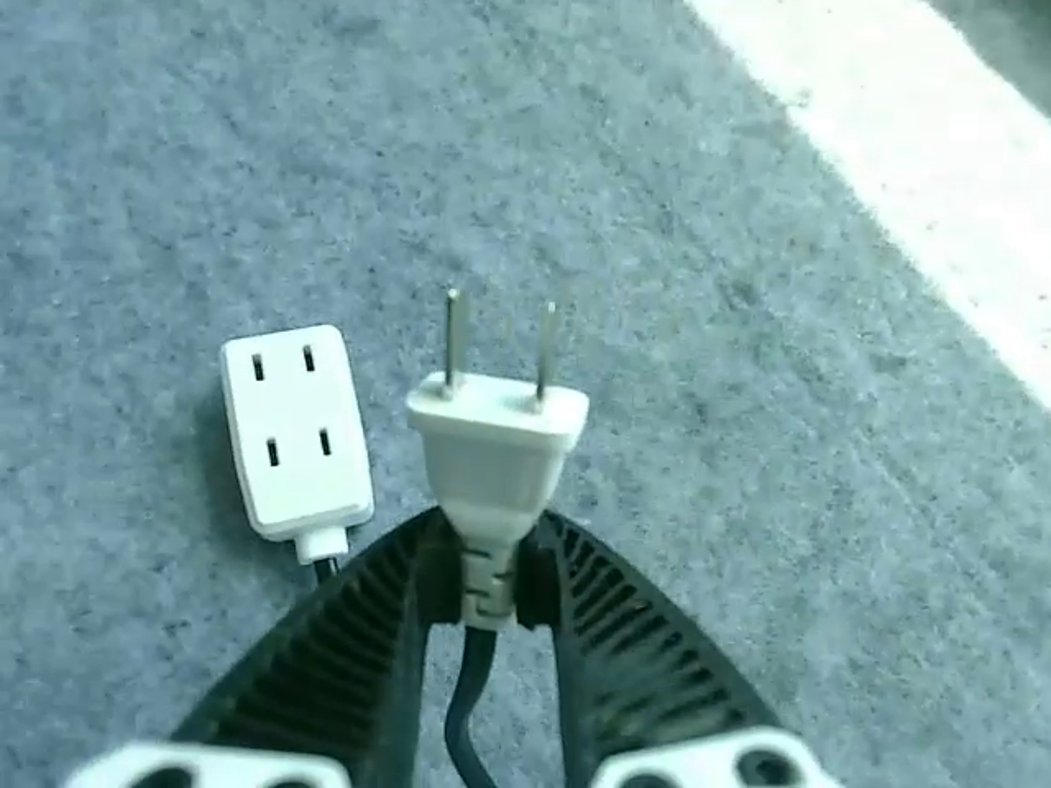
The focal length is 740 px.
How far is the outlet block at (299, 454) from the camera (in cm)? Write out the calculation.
Real size ≈ 2.9 cm
Endpoints: (236, 466), (365, 442)
Apparent size = √((365 - 236)² + (466 - 442)²) = 131 px
Distance from the camera = focal length · real size / apparent size = 740 · 2.9 / 131 = 16.4 cm
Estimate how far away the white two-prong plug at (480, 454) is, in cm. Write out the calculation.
Real size ≈ 2.1 cm
Endpoints: (416, 430), (557, 483)
Apparent size = √((557 - 416)² + (483 - 430)²) = 151 px
Distance from the camera = focal length · real size / apparent size = 740 · 2.1 / 151 = 10.3 cm
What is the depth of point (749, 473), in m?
0.207
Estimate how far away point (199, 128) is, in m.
0.214
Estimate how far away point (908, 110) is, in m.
0.265
